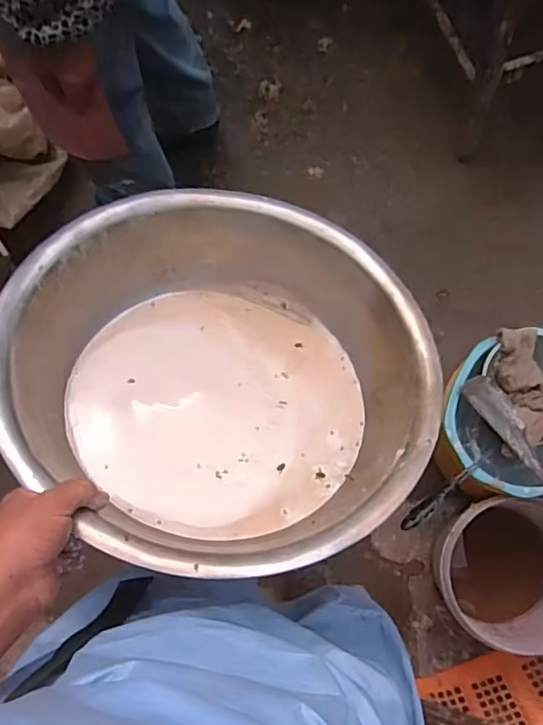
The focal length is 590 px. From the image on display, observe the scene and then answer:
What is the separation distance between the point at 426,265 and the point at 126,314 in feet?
3.147

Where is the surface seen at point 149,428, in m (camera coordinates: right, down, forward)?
(-0.109, 0.061, 0.519)

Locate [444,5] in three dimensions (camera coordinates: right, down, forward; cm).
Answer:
(36.4, -73.8, 136.1)

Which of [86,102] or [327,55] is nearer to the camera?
[86,102]

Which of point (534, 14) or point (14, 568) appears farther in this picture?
point (534, 14)

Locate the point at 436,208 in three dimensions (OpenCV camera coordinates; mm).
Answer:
(379, -342, 1414)

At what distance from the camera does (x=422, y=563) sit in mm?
1150

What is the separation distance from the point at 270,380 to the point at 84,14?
434 mm

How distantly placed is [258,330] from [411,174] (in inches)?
39.17

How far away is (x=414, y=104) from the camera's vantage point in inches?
58.88

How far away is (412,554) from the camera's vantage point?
115.7 cm

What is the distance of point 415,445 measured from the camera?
0.461 m

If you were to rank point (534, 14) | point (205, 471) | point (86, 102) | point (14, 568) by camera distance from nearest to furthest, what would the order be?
1. point (14, 568)
2. point (205, 471)
3. point (86, 102)
4. point (534, 14)

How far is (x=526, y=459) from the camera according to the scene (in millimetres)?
937

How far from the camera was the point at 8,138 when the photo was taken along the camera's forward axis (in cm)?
137.0

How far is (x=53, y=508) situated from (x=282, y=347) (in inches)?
11.14

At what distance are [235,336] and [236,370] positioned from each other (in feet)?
0.132

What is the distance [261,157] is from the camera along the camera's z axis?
4.863ft

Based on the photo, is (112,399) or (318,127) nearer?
(112,399)

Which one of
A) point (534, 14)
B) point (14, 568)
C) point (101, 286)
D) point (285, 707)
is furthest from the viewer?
point (534, 14)

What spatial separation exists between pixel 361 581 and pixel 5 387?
2.971 feet

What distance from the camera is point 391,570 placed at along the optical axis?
1155 mm

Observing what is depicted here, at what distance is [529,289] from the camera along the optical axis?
1.318m
